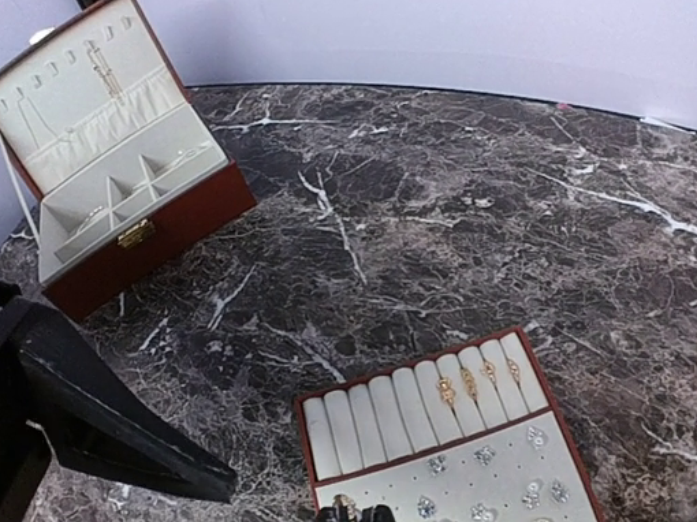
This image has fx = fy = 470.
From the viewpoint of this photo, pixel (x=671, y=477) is 8.6 in away.
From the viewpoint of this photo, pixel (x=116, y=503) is 11.6 in away.
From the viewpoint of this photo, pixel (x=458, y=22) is 18.6 in away.
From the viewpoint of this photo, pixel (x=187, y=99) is 21.0 in away.
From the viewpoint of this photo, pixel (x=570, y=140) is 16.5 in away.
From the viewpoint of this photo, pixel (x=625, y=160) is 15.2 in away.
